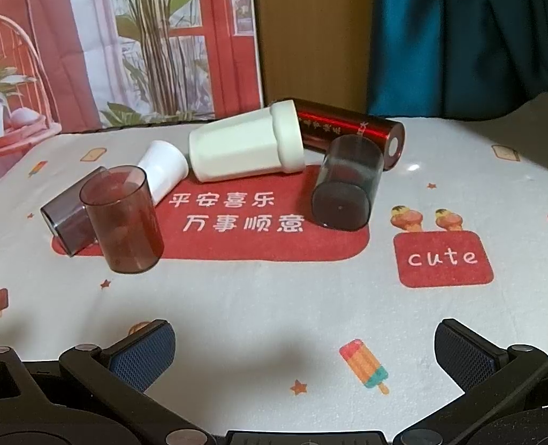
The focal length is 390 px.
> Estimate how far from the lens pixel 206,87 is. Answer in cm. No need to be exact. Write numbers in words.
eighty-three centimetres
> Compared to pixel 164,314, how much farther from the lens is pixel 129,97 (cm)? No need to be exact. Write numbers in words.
forty-nine centimetres
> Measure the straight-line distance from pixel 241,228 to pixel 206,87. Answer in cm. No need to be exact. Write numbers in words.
fifty-one centimetres
